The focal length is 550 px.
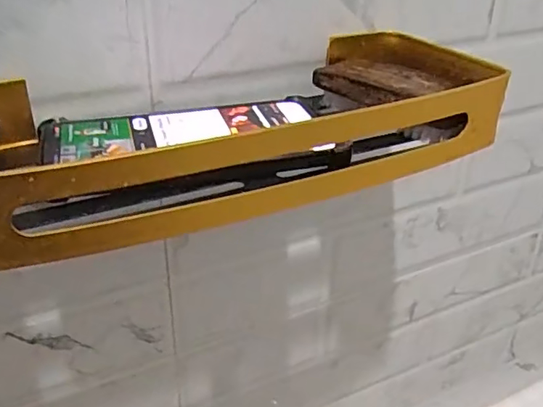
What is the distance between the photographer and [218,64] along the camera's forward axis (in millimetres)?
362

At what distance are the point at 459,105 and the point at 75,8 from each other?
0.22 metres

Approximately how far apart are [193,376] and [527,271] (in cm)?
42.8

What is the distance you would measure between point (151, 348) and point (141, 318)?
0.03 metres

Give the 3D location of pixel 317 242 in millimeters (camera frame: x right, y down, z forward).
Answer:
(40, 34, 480)

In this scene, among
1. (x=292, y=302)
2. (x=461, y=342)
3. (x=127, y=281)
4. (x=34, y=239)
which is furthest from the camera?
(x=461, y=342)

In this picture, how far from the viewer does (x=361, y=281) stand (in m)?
0.54

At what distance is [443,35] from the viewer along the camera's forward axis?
0.45 m

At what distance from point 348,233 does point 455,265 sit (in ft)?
0.53

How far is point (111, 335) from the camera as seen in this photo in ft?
1.37

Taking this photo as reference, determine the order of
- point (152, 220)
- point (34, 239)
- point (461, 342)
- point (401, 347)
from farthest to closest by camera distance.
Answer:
1. point (461, 342)
2. point (401, 347)
3. point (152, 220)
4. point (34, 239)

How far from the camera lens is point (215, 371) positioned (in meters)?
0.49

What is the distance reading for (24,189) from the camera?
0.21 m

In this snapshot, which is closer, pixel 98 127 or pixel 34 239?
pixel 34 239

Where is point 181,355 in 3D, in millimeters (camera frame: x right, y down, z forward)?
(-77, 129, 461)

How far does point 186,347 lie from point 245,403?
10.7 centimetres

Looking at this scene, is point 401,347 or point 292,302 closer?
point 292,302

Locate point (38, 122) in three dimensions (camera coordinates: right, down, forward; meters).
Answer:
(-0.137, -0.048, 0.316)

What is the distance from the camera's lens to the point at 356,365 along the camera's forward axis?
592 millimetres

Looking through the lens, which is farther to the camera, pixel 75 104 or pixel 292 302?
pixel 292 302

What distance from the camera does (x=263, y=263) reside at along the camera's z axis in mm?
465

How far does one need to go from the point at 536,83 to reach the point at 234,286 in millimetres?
341

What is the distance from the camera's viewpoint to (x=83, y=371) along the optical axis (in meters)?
0.42
